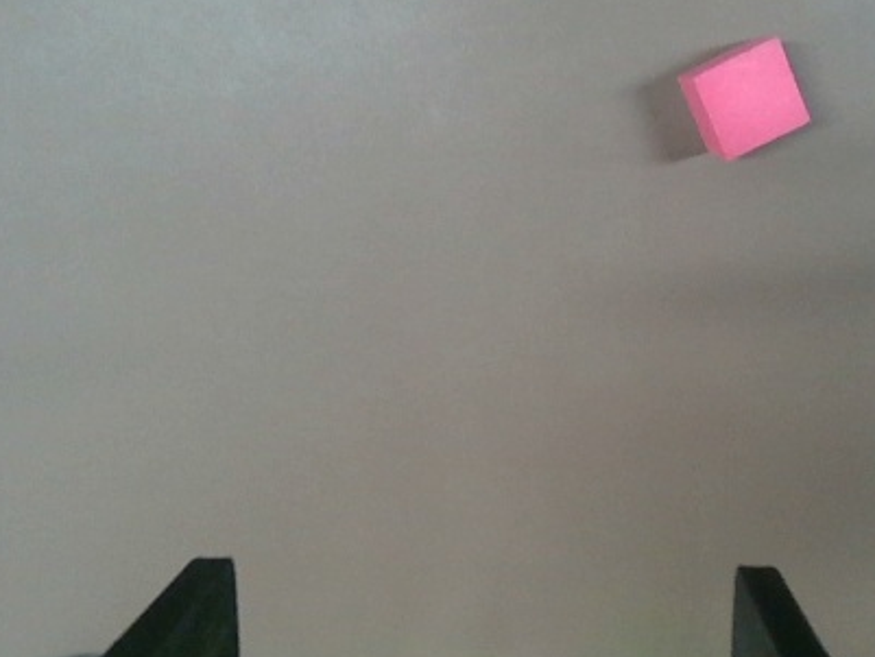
<question>Is the pink cube at (742, 97) too wide to fit between the fingers when they open to 0.03m? Reply YES or NO.</question>
<answer>YES.</answer>
<question>Would the pink cube at (742, 97) need to be nudged right or left to be horizontally centred in the image?</question>
<answer>Left.</answer>
